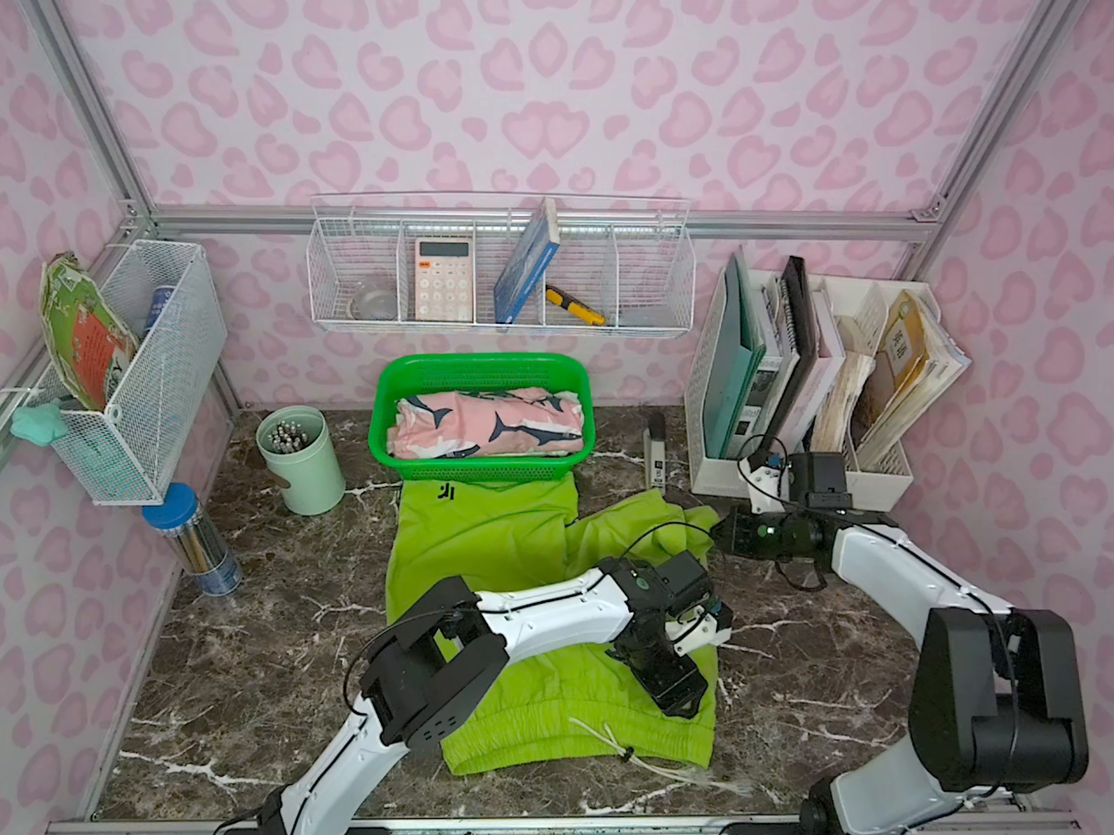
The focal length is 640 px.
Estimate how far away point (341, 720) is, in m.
0.859
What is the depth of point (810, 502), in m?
0.738
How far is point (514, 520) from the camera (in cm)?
104.0
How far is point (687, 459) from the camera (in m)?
1.149
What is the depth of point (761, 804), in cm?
79.0
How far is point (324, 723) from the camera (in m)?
0.857
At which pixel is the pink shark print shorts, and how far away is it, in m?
(520, 422), 1.006 m
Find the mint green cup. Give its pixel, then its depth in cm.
(298, 445), 94.7 cm
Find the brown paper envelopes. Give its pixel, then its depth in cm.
(917, 363), 92.5 cm
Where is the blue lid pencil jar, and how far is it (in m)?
(199, 546), 0.883 m
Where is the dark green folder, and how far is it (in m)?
(739, 360), 0.879 m
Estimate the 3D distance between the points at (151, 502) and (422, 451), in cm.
38.7
